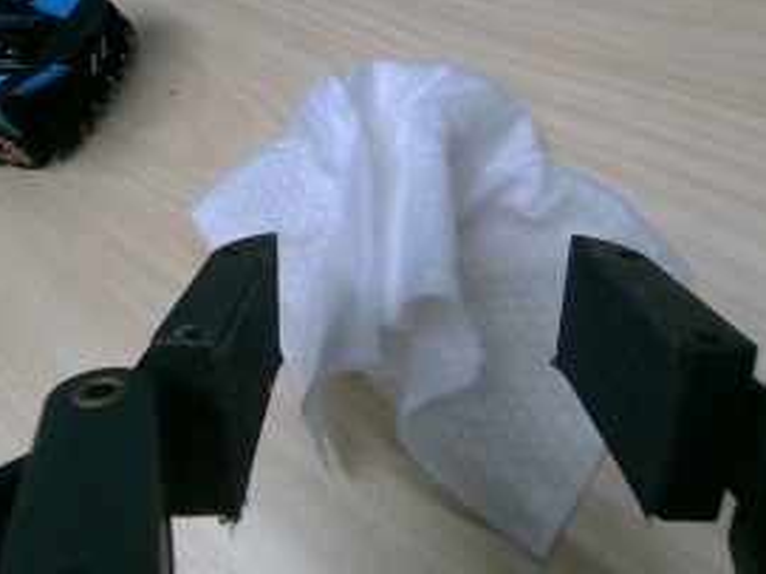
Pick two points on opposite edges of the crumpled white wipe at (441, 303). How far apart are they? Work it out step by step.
Physical size ≈ 10.4 cm
Edges: (270, 145), (603, 452)
Apparent size = √((603 − 270)² + (452 − 145)²) = 453 px
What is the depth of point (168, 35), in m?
0.222
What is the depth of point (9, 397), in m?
0.158
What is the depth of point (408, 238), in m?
0.120
